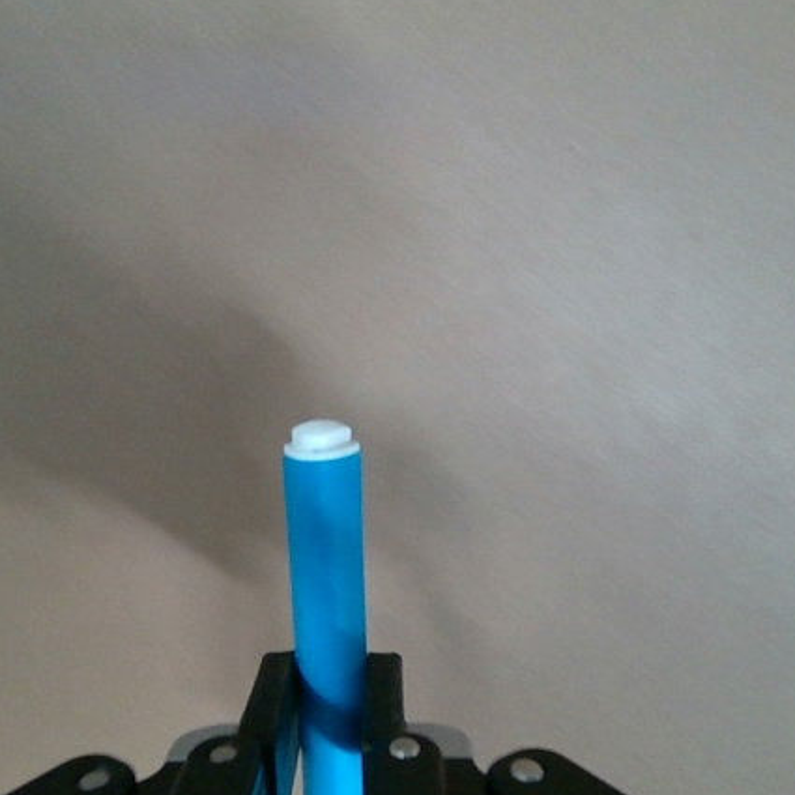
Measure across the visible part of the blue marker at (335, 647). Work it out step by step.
Physical span: about 1.4 cm
Opposite edges: (297, 649), (366, 647)
Apparent span = sqrt((366 - 297)^2 + (649 - 647)^2) = 69 px
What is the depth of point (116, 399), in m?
0.193
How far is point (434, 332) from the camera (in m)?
0.190
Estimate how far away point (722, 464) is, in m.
0.205
